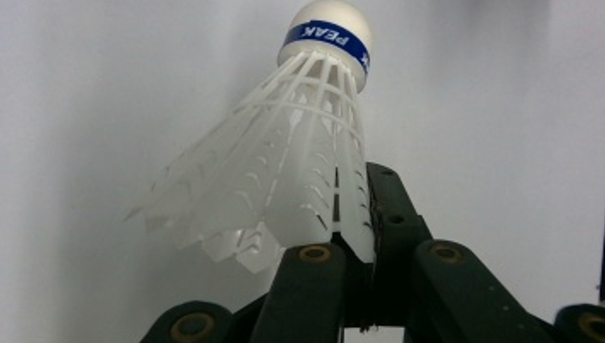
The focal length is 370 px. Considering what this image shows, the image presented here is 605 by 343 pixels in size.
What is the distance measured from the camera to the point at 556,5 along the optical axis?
7.21 inches

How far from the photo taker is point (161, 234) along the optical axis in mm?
170

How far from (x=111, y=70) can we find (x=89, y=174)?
4.7 centimetres

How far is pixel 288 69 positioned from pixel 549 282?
0.608ft

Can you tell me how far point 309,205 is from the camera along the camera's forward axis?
0.08 m

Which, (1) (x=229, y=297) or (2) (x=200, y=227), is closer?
(2) (x=200, y=227)

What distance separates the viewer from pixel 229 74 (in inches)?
6.81

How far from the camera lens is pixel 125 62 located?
0.557ft

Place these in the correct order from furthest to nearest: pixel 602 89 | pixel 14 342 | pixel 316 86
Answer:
pixel 602 89
pixel 14 342
pixel 316 86

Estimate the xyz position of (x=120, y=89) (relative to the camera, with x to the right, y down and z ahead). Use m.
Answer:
(-0.081, -0.036, 0.170)

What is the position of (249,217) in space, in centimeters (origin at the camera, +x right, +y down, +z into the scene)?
(-1.2, 1.0, 8.4)

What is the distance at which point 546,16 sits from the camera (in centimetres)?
18.3

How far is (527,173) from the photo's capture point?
18.3cm

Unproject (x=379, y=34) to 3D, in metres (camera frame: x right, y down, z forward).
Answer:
(0.037, -0.066, 0.178)

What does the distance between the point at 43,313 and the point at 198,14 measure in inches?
5.86

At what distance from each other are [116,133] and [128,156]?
11mm

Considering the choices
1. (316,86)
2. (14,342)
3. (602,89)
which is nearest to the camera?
(316,86)

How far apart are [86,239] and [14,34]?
9.3cm

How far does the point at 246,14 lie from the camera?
17.4cm

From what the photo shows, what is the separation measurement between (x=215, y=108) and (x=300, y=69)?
99mm

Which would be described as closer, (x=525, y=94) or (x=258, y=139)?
(x=258, y=139)

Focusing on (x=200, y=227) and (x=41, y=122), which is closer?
(x=200, y=227)

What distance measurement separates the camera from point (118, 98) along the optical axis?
0.17 meters
